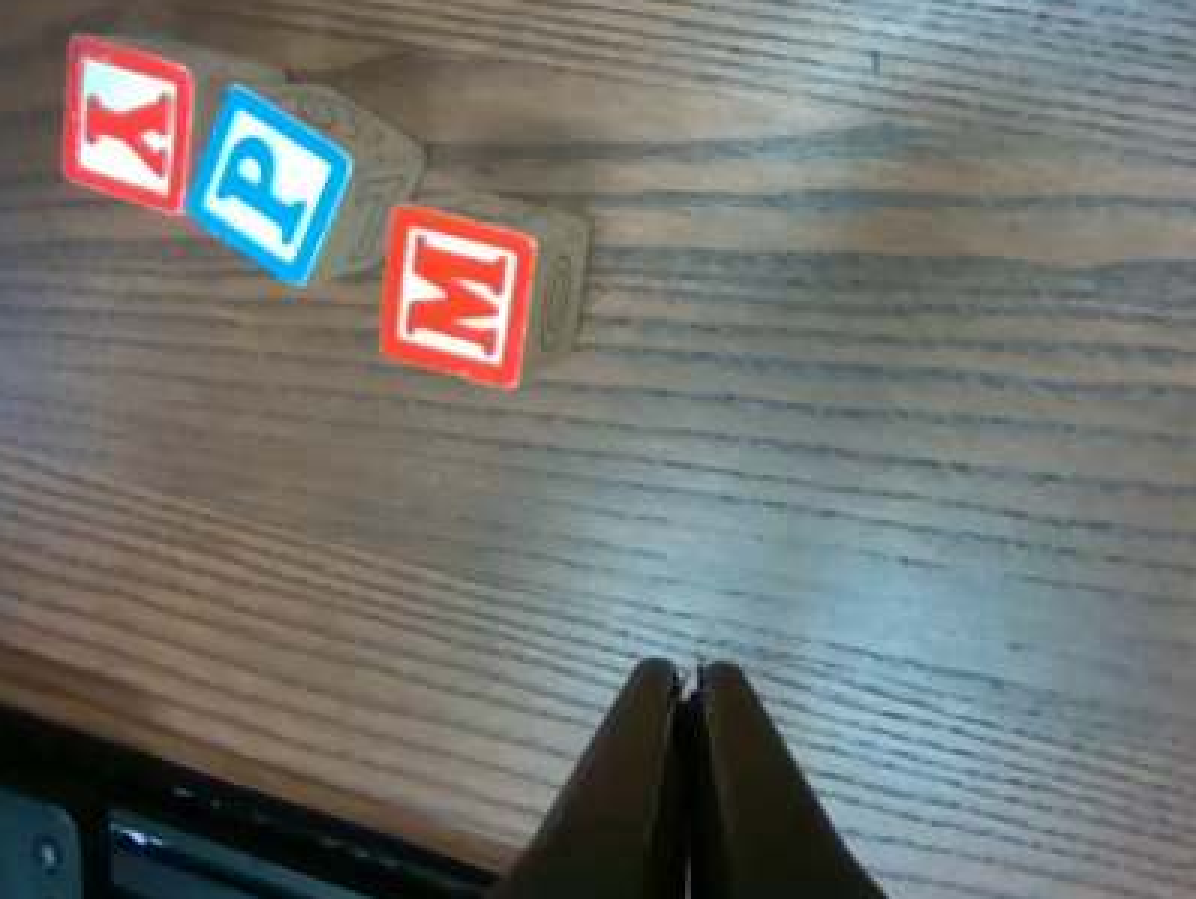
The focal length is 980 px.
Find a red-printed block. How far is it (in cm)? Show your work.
Position in the image: (488, 254)
Edges: (386, 274), (579, 304)
Apparent size = √((579 - 386)² + (304 - 274)²) = 195 px
Physical size ≈ 3.9 cm
Depth = focal length · physical size / apparent size = 980 · 3.9 / 195 = 19.6 cm
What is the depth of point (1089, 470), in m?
0.19
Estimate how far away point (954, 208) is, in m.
0.19
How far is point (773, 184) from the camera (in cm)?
19.5
